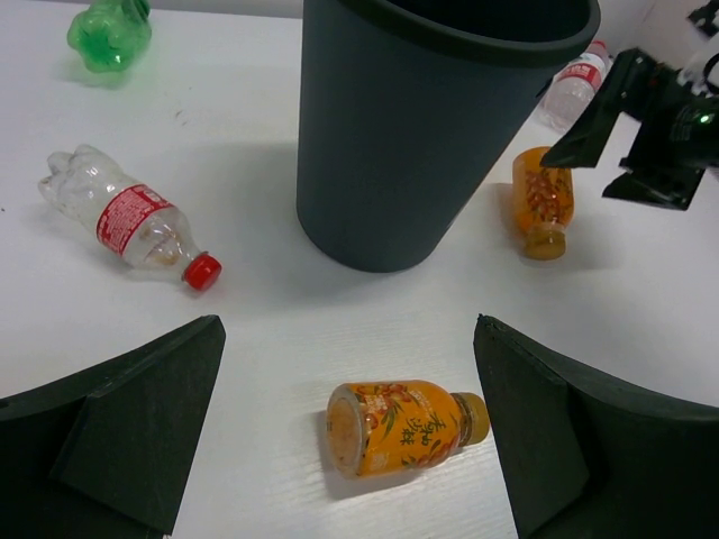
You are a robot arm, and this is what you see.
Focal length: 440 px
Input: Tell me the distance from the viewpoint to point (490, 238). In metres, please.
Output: 0.480 metres
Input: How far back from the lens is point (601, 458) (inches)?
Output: 2.8 inches
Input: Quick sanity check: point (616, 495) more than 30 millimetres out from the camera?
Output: Yep
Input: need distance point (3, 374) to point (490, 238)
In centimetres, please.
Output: 44.3 centimetres
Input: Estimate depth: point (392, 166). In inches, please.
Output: 12.1 inches
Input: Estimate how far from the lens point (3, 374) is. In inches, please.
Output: 12.2 inches
